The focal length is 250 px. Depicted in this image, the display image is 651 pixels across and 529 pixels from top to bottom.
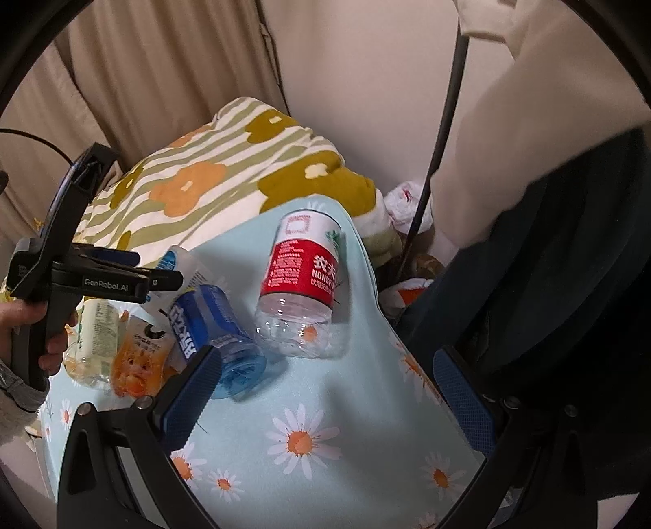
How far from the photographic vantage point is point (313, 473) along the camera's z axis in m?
0.162

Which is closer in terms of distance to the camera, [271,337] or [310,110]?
[271,337]

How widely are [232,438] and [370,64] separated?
823 millimetres

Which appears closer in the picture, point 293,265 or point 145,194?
point 293,265

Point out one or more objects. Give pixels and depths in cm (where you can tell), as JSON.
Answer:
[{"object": "black pole", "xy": [444, 122], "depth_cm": 26.7}, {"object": "red-labelled bottle", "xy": [303, 281], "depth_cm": 19.1}, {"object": "blue bottle", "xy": [220, 334], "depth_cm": 17.7}, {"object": "pale-labelled bottle", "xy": [96, 338]}, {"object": "dark garment", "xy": [549, 285]}, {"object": "cloth", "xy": [326, 427], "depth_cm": 18.4}]

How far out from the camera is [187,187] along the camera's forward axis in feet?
2.328

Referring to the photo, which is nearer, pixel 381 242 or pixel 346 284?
pixel 346 284

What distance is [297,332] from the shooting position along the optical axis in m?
0.188

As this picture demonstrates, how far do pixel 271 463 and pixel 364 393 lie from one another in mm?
105

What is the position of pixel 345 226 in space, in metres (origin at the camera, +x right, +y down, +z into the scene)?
(0.020, -0.052, 0.254)

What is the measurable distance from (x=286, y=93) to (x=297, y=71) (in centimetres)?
27.2

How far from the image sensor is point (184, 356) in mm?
178

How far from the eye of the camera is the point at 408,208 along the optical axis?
25.71 inches

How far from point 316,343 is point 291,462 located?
0.367 ft

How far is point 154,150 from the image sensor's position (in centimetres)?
103.2

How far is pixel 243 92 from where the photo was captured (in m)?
1.094

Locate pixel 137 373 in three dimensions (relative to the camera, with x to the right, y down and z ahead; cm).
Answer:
(-17.9, 9.1, 17.4)

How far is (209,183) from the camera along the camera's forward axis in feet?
2.279
